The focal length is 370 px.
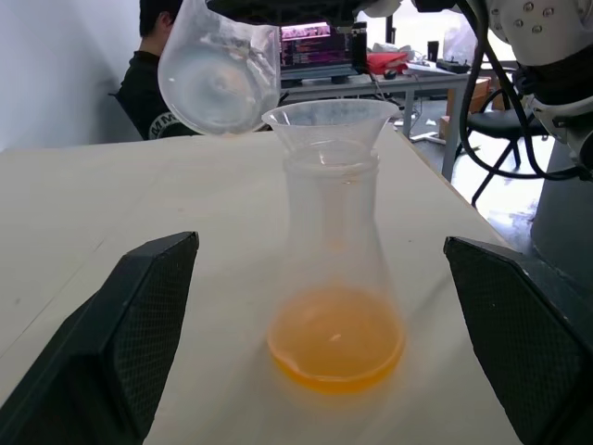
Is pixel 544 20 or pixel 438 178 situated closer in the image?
pixel 544 20

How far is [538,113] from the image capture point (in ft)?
0.947

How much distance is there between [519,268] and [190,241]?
7.5cm

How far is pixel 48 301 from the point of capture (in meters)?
0.289

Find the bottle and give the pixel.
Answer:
(334,269)

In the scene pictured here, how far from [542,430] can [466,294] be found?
0.033 m

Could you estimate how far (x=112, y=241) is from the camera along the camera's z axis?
1.207ft

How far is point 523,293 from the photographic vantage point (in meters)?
0.068

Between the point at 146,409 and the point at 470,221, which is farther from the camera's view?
the point at 470,221

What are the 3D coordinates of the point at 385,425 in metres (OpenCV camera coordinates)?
(0.044, 0.098, 0.176)

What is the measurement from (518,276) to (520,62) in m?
0.260

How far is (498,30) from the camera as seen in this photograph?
25.3 centimetres

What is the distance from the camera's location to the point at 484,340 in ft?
0.266

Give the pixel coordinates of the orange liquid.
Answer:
(335, 342)

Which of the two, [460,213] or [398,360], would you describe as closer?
[398,360]

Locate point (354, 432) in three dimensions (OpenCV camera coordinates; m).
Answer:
(0.029, 0.101, 0.175)

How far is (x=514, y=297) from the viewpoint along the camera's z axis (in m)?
0.070

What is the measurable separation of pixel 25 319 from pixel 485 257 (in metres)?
0.319

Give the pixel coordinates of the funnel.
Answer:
[329, 121]

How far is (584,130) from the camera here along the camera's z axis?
0.265m
